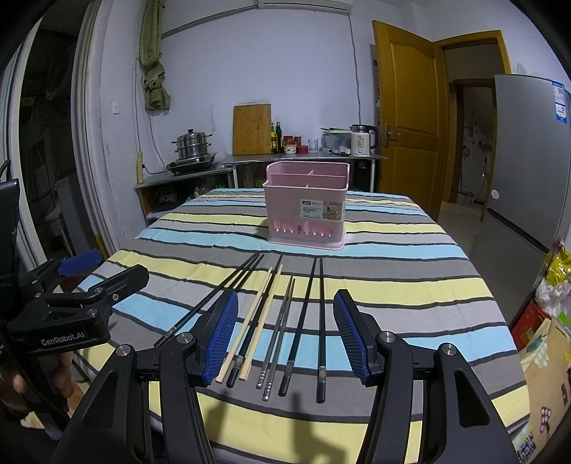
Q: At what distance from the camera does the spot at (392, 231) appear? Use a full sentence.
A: The camera is separated from the spot at (392, 231) by 42.4 centimeters.
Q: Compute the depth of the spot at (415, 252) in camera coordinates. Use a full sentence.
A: Looking through the camera, the spot at (415, 252) is about 34.5 centimeters away.
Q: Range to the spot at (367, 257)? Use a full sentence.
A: The spot at (367, 257) appears at a camera distance of 35.3 centimeters.
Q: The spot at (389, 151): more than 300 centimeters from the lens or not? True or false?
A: false
